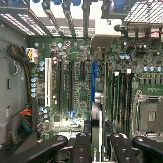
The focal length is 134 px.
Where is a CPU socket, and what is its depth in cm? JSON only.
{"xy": [151, 115], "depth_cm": 25.8}
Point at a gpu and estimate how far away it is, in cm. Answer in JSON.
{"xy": [97, 130], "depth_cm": 12.9}
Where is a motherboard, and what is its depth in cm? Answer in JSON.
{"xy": [81, 95], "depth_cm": 25.1}
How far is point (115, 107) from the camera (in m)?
0.254
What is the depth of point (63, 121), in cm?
25.2
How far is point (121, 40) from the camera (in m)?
0.247
